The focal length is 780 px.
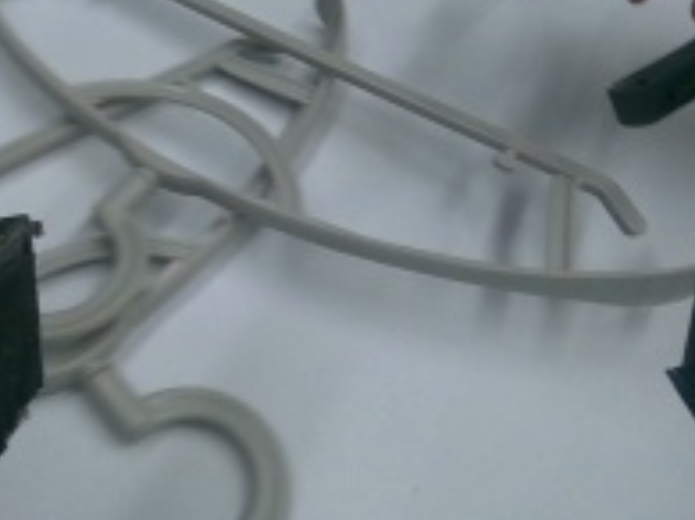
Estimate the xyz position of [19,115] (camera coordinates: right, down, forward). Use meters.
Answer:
(-0.147, -0.065, 0.333)

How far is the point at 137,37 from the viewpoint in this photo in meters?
0.378

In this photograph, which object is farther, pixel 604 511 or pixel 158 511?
pixel 604 511

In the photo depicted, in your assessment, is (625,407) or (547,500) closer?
(547,500)

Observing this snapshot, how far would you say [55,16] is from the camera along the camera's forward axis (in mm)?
375

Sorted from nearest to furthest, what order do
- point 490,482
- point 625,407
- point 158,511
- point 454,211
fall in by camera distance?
point 158,511 → point 490,482 → point 625,407 → point 454,211

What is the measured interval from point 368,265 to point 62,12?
20.8 cm

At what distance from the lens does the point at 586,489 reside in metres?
0.286

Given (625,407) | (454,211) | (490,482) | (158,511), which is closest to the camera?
(158,511)

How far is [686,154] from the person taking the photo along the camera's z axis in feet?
1.314

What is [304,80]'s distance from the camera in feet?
1.264

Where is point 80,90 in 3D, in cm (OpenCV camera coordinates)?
(-11.8, -7.5, 33.0)

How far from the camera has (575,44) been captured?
441 millimetres

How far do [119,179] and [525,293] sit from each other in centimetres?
17.5

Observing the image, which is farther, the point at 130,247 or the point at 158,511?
the point at 130,247

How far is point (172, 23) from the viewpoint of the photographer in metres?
0.389

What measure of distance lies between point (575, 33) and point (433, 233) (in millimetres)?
185

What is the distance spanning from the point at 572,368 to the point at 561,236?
0.059 meters

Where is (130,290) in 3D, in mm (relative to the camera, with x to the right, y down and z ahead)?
(-77, 11, 270)

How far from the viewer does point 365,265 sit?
32.3 centimetres

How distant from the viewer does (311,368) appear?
291 mm

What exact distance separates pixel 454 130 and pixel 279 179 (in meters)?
0.097

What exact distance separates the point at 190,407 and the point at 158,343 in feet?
0.102
